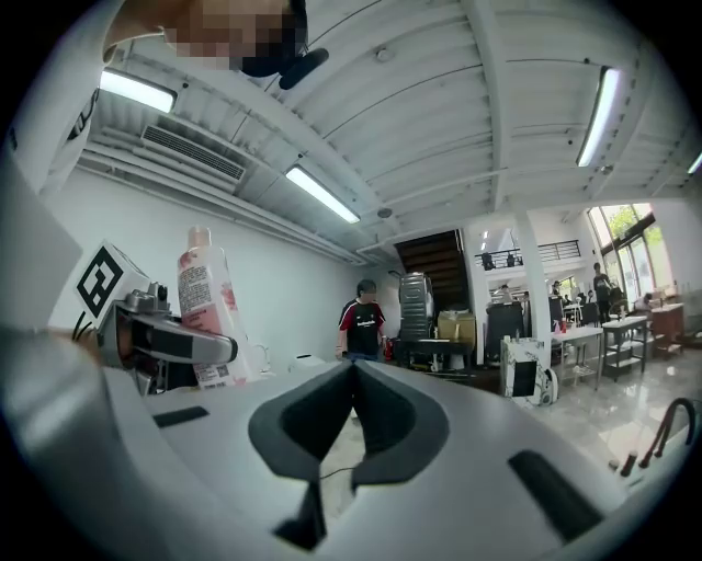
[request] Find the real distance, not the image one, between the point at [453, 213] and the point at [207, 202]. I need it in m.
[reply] 3.973 metres
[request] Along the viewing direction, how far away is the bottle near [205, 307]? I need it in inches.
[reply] 5.2 inches
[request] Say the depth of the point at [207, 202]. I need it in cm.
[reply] 182.7 centimetres
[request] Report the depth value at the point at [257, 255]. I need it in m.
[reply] 2.542 metres
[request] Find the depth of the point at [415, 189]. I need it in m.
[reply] 2.219 metres
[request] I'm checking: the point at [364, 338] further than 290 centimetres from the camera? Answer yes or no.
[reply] No
